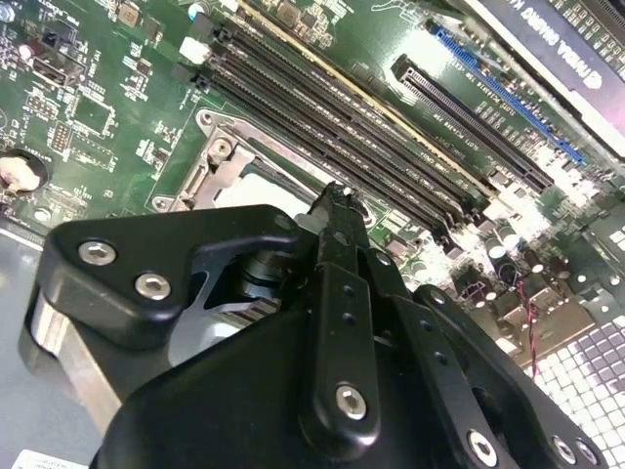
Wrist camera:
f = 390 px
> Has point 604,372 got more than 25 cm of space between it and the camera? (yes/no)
no
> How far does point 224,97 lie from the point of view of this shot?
17.1 cm
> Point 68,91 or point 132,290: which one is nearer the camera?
point 132,290
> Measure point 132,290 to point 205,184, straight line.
12.9 cm
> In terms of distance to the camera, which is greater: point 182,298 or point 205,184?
point 205,184
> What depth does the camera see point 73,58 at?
16.4 cm
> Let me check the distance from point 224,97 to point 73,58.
6.5 cm
